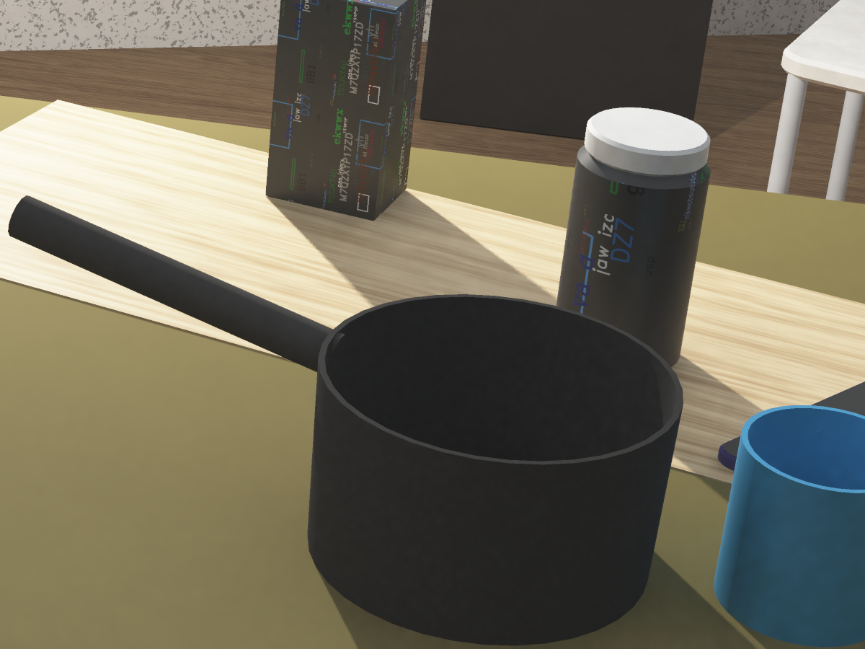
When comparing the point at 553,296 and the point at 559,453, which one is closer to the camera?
the point at 559,453

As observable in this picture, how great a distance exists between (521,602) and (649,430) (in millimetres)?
128

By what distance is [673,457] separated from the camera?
4.009 ft

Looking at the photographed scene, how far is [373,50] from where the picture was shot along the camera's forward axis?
1417mm

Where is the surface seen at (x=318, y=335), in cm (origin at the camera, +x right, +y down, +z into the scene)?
(-5.3, 0.5, 109.7)

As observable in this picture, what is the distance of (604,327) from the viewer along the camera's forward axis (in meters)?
1.14

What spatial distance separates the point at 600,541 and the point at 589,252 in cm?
26.8

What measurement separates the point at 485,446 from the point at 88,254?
8.86 inches

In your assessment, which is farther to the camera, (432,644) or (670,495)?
(670,495)

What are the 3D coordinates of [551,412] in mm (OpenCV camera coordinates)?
(60, 44, 1170)

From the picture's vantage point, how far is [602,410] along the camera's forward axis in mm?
1152

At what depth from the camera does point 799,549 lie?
3.455 feet

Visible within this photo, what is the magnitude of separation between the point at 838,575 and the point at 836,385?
0.28m

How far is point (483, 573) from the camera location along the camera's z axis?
1.03 meters

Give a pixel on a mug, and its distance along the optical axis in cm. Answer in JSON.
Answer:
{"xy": [797, 527], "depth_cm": 104.9}

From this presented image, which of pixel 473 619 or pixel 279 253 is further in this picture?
pixel 279 253

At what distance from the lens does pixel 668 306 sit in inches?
50.37

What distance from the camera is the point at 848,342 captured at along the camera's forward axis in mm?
1373
